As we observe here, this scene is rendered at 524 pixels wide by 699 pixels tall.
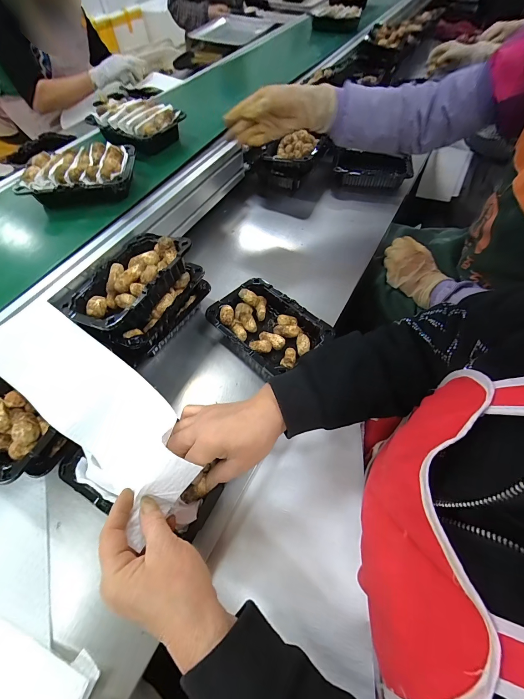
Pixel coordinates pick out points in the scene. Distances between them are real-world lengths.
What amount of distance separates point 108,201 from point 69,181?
0.058 metres

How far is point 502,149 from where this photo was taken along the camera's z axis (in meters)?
0.769

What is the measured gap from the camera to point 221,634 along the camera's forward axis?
8.72 inches

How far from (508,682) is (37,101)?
4.994 feet

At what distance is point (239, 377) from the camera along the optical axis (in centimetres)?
45.9

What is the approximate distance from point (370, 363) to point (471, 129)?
0.565 metres

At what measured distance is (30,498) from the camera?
1.246 feet

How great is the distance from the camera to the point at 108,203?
0.510m

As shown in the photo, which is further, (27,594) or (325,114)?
(325,114)

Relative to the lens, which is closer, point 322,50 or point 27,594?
point 27,594

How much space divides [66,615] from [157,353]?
32.9 cm

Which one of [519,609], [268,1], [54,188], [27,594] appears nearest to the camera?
[519,609]

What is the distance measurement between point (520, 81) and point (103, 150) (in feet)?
2.227

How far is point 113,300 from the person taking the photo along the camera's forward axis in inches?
17.04

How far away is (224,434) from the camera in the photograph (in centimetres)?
29.8

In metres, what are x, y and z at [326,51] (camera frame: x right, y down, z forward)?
(0.259, -1.191, 1.173)

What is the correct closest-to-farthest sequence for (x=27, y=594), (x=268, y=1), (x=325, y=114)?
(x=27, y=594)
(x=325, y=114)
(x=268, y=1)

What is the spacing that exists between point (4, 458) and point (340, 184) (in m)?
0.850

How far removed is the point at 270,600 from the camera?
0.321 m

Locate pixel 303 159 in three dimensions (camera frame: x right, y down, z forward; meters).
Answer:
(0.094, -0.434, 0.673)

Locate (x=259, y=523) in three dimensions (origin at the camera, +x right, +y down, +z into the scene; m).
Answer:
(-0.003, 0.219, 0.369)

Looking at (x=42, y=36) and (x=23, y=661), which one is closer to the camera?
(x=23, y=661)

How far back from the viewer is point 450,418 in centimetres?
22.1
